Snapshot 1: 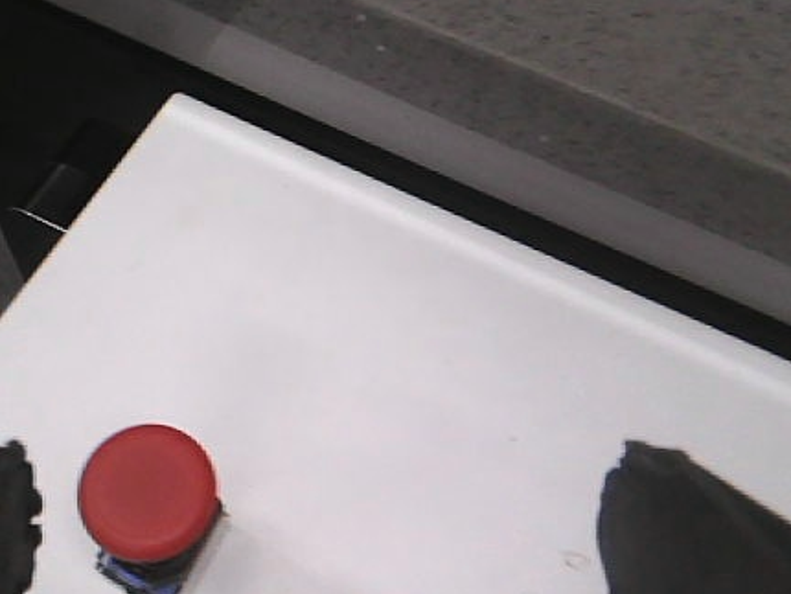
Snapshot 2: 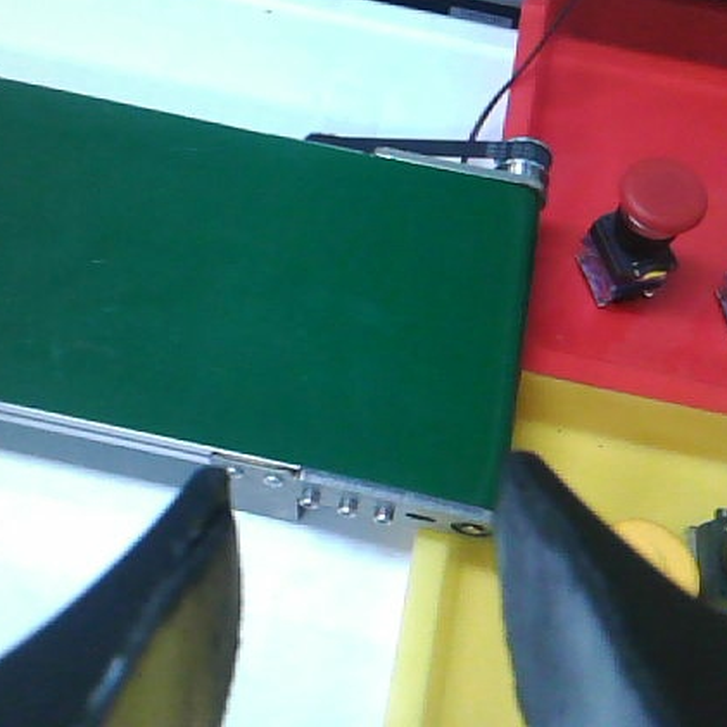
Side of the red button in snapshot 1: left.
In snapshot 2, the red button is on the right.
